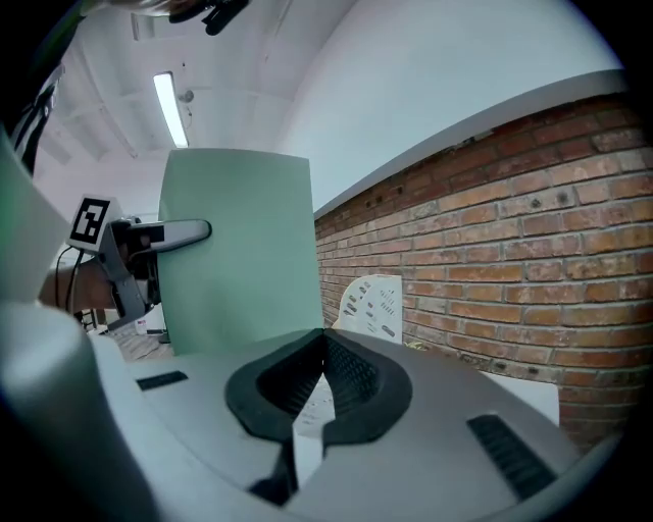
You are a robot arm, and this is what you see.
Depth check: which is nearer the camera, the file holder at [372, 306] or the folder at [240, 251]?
The folder.
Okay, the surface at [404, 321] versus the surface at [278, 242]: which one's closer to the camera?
The surface at [278, 242].
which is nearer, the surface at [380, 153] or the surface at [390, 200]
The surface at [380, 153].
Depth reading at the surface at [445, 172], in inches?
Roughly 16.3 inches.
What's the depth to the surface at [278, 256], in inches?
Roughly 7.6 inches.
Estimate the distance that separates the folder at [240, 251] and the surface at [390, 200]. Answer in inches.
Roughly 25.6 inches.
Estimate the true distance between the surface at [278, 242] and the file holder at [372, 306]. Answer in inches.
Roughly 8.2 inches.
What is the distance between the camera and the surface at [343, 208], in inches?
Roughly 37.4 inches.
